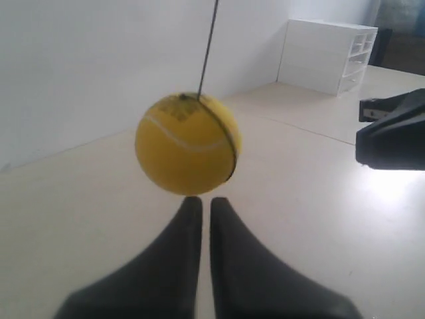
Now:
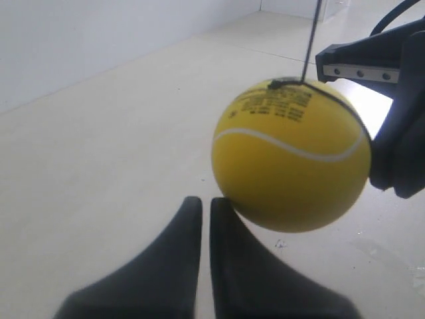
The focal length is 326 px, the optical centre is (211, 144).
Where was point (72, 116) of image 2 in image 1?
[100, 172]
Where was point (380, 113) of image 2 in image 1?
[394, 192]
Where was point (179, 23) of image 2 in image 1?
[203, 90]
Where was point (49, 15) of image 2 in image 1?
[91, 80]
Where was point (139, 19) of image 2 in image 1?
[169, 86]
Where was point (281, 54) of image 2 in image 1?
[297, 125]
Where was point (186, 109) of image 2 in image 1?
hidden
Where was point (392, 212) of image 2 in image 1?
[408, 296]
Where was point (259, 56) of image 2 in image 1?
[276, 125]
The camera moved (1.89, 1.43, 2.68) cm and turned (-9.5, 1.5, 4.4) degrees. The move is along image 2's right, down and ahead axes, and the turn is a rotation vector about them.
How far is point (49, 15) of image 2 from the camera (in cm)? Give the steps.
Match in image 1: (91, 80)
Lens distortion: small
Without the rotation = (91, 80) rotated by (9.5, -1.5, -4.4) degrees = (68, 31)
Parallax in x = 68 - 49 = 19 px
Pixels from centre = 68 - 211 = -143 px
Depth = (focal length * move right - pixels from centre * move ahead) / parallax = (326 * 1.89 - (-143) * 2.68) / 19 = (616.14 - (-383.24)) / 19 = 999.38 / 19 = 52.6 cm
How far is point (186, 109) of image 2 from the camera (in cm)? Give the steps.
Match in image 1: hidden, so can't triangulate
Depth: about 54.0 cm
